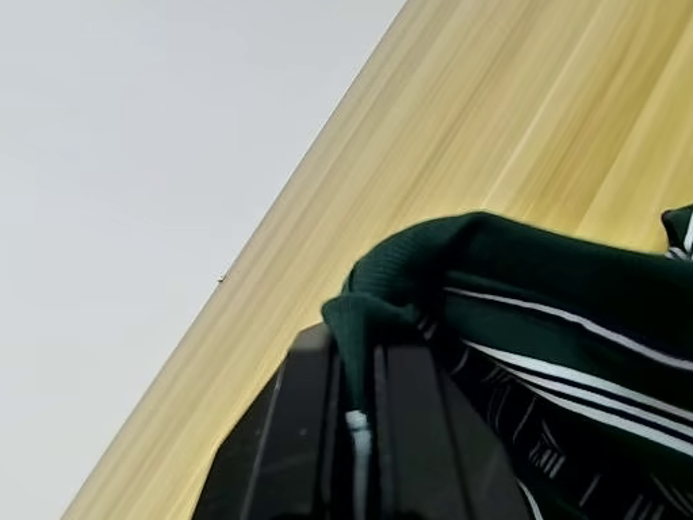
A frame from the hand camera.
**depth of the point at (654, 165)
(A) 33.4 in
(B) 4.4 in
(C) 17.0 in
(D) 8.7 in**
D

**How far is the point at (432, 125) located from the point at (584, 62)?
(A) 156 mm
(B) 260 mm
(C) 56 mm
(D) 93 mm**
A

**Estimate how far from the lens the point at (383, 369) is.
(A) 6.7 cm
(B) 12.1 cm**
A

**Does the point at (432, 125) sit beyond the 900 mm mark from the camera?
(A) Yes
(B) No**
B

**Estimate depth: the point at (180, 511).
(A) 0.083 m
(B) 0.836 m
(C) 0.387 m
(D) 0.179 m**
C

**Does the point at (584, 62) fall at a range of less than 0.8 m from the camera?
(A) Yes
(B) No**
A

